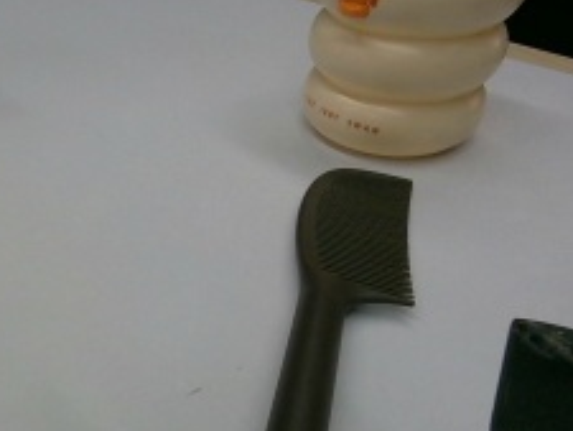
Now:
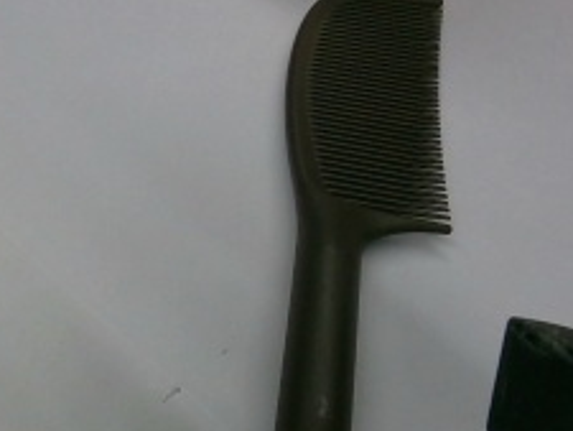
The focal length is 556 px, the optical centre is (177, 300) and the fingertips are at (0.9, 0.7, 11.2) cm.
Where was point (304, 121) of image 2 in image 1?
[309, 231]
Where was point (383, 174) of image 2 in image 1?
[365, 267]
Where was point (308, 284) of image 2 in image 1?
[304, 320]
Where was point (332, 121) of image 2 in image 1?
[330, 233]
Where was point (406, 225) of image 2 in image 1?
[381, 297]
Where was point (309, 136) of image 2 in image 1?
[313, 240]
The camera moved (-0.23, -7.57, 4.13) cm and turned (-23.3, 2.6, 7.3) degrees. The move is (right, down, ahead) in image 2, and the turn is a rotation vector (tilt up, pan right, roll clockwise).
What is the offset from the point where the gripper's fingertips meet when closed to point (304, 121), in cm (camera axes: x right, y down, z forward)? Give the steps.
Same point in image 1: (309, 231)
Lens distortion: small
Corrected for the turn = (309, 231) rotated by (23.3, -2.6, -7.3) degrees = (274, -41)
Parallax in y = -41 − 121 = -162 px
Pixels from centre = -41 − 300 = -341 px
Depth = (focal length × move down − pixels from centre × move ahead) / parallax = (556 × (-7.57) − (-341) × 4.13) / (-162) = (-4208.92 − (-1408.33)) / (-162) = -2800.59 / (-162) = 17.3 cm
Right of the camera = (x − centre x) × depth / focal length = (304 − 177) × 17.3 / 556 = 4.0 cm
Down from the camera = (y − centre y) × depth / focal length = (121 − 300) × 17.3 / 556 = -5.6 cm
Offset = (right, down, depth) − fingertips = (4.0, -5.6, 17.3) − (0.9, 0.7, 11.2) = (3.1, -6.3, 6.1) cm
Is that point where the fingertips would close? no
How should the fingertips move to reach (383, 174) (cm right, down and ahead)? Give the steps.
Same point in image 1: (365, 267)
Lens distortion: small
Corrected for the turn = (365, 267) rotated by (23.3, -2.6, -7.3) degrees = (337, -3)
Parallax in y = -3 − 174 = -177 px
Pixels from centre = -3 − 300 = -303 px
Depth = (focal length × move down − pixels from centre × move ahead) / parallax = (556 × (-7.57) − (-303) × 4.13) / (-177) = (-4208.92 − (-1251.39)) / (-177) = -2957.53 / (-177) = 16.7 cm
Right of the camera = (x − centre x) × depth / focal length = (383 − 177) × 16.7 / 556 = 6.2 cm
Down from the camera = (y − centre y) × depth / focal length = (174 − 300) × 16.7 / 556 = -3.8 cm
Offset = (right, down, depth) − fingertips = (6.2, -3.8, 16.7) − (0.9, 0.7, 11.2) = (5.3, -4.5, 5.5) cm
Is that point where the fingertips would close? no
